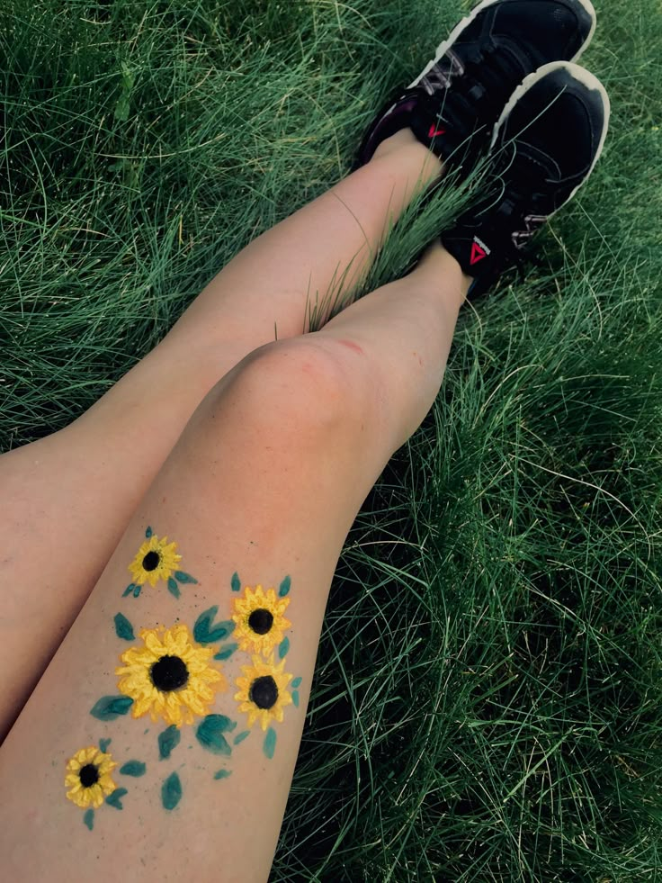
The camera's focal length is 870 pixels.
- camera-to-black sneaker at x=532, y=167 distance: 0.764 m.
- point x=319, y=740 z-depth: 0.557 m.
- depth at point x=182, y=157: 0.707 m.
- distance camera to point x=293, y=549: 0.444 m.
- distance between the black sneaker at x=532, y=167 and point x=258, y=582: 0.501 m.
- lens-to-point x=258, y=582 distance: 0.436 m.
